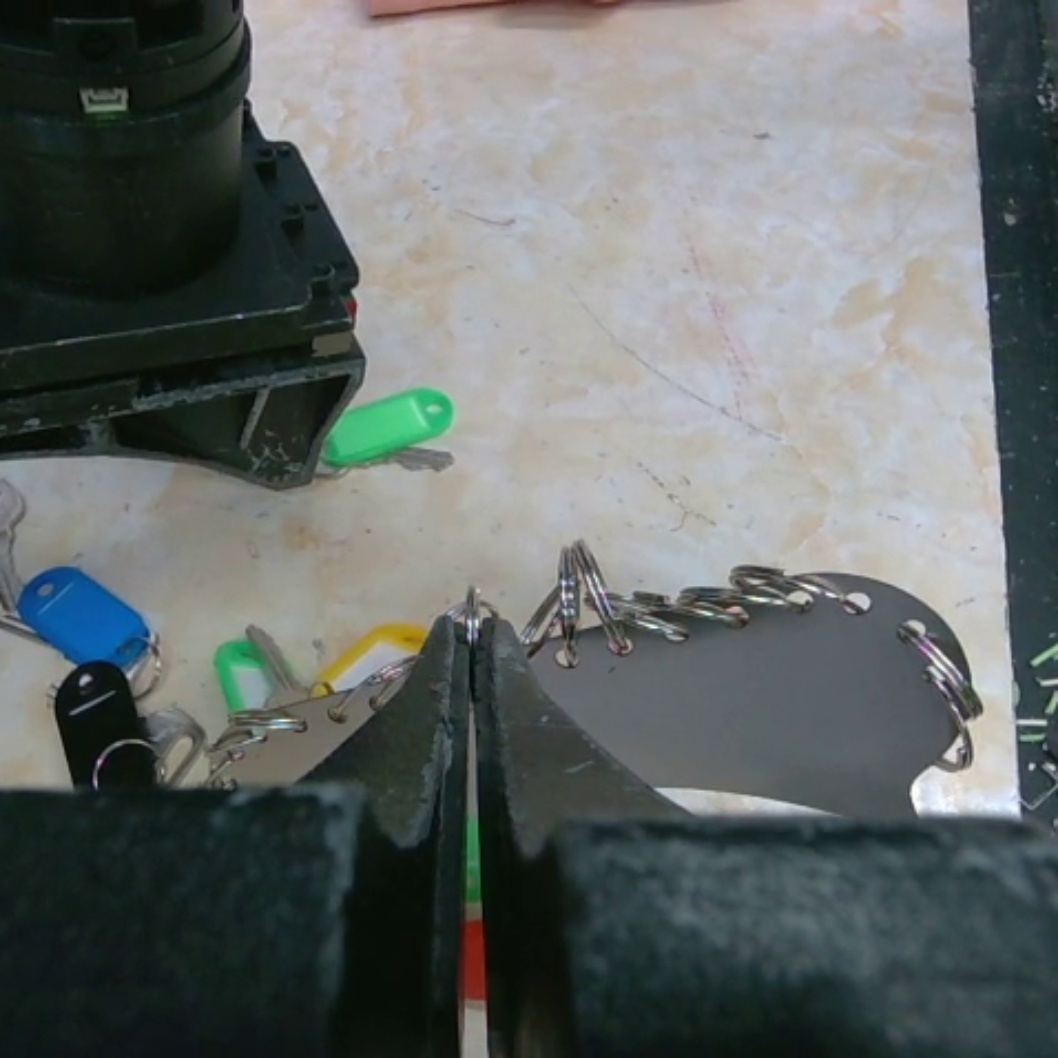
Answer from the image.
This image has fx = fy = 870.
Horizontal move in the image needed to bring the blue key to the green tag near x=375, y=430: right.
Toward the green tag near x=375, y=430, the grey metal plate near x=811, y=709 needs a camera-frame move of 4.7 in left, 3.1 in up and 2.6 in forward.
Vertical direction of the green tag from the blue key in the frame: up
